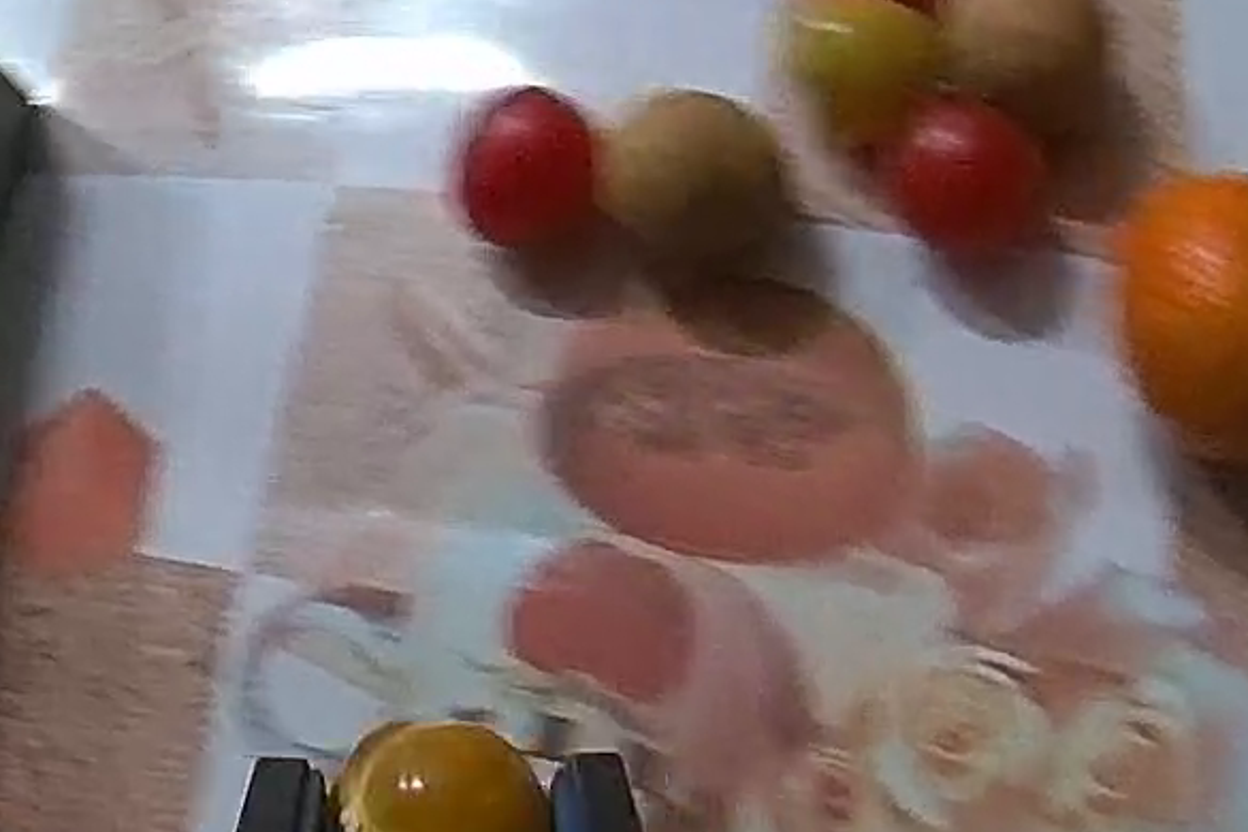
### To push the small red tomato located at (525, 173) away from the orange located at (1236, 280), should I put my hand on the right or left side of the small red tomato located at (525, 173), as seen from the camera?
Right.

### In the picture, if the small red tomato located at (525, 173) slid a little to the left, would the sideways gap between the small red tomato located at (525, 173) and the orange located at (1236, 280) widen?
Yes.

